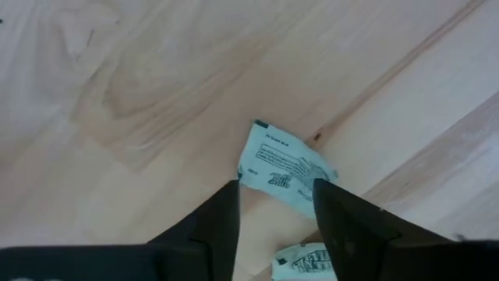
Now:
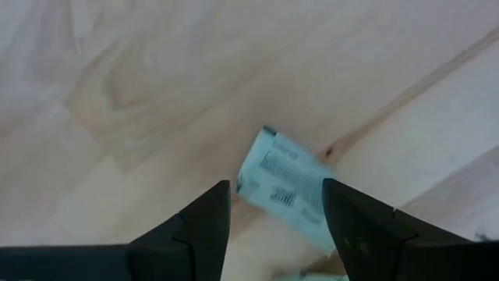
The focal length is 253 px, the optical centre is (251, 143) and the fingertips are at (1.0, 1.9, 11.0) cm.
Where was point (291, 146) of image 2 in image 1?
[283, 135]
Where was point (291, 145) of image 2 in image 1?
[282, 134]
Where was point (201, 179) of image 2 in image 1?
[205, 171]
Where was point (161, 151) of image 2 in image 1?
[165, 150]
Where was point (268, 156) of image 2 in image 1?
[263, 147]
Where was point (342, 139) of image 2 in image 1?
[328, 123]
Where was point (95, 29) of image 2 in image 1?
[89, 45]
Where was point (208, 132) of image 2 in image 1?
[206, 130]
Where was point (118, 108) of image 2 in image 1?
[120, 116]
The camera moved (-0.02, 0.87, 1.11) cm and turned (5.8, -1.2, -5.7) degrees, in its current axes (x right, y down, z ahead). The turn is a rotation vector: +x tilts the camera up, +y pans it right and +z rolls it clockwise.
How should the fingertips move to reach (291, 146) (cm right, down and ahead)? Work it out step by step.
Same point in image 1: (283, 135)
Lens distortion: small
Without the rotation = (283, 135) rotated by (-5.8, 1.2, 5.7) degrees = (288, 164)
Disparity in y = 164 − 146 = 18 px
Pixels from centre = 164 − 143 = 21 px
Depth = (focal length × move down − pixels from centre × move ahead) / disparity = (253 × 0.87 − 21 × 1.11) / 18 = (220.11 − 23.31) / 18 = 196.8 / 18 = 10.9 cm
Right of the camera = (x − centre x) × depth / focal length = (291 − 251) × 10.9 / 253 = 1.7 cm
Down from the camera = (y − centre y) × depth / focal length = (146 − 143) × 10.9 / 253 = 0.1 cm
Offset = (right, down, depth) − fingertips = (1.7, 0.1, 10.9) − (1.0, 1.9, 11.0) = (0.7, -1.8, -0.1) cm
Between the fingers? maybe
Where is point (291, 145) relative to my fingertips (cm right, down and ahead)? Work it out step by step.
Same point in image 1: (282, 134)
Lens distortion: small
Without the rotation = (282, 134) rotated by (-5.8, 1.2, 5.7) degrees = (287, 163)
Disparity in y = 163 − 145 = 18 px
Pixels from centre = 163 − 143 = 20 px
Depth = (focal length × move down − pixels from centre × move ahead) / disparity = (253 × 0.87 − 20 × 1.11) / 18 = (220.11 − 22.2) / 18 = 197.91 / 18 = 11.0 cm
Right of the camera = (x − centre x) × depth / focal length = (291 − 251) × 11.0 / 253 = 1.7 cm
Down from the camera = (y − centre y) × depth / focal length = (145 − 143) × 11.0 / 253 = 0.1 cm
Offset = (right, down, depth) − fingertips = (1.7, 0.1, 11.0) − (1.0, 1.9, 11.0) = (0.7, -1.8, 0.0) cm
Between the fingers? maybe
